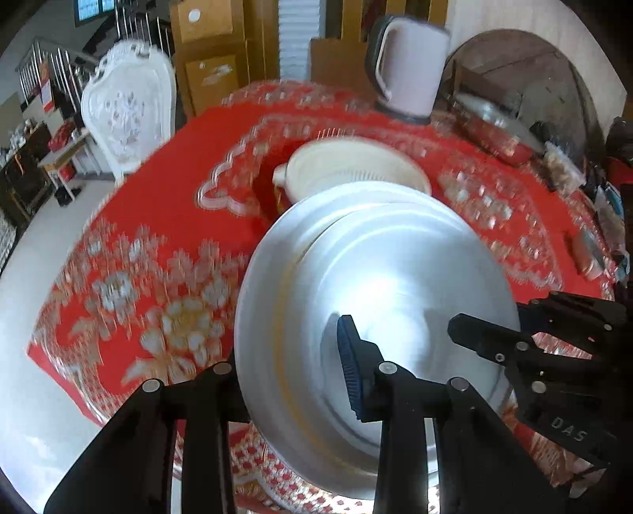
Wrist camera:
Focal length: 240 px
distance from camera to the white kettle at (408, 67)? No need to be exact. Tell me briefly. Roughly 34 centimeters from the viewpoint.
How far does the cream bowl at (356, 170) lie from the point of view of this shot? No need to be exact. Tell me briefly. Roughly 28 centimeters.
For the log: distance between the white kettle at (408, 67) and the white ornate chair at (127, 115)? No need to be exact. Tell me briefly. About 88 centimeters.
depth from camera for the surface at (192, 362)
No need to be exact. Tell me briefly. That's 17 centimeters.
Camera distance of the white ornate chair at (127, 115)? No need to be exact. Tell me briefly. Depth: 58 centimeters.
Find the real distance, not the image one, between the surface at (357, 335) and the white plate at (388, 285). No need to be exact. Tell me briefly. Just about 5 centimeters.
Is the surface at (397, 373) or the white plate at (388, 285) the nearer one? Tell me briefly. That would be the surface at (397, 373).
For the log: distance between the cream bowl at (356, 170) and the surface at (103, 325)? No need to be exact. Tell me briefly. roughly 34 centimeters
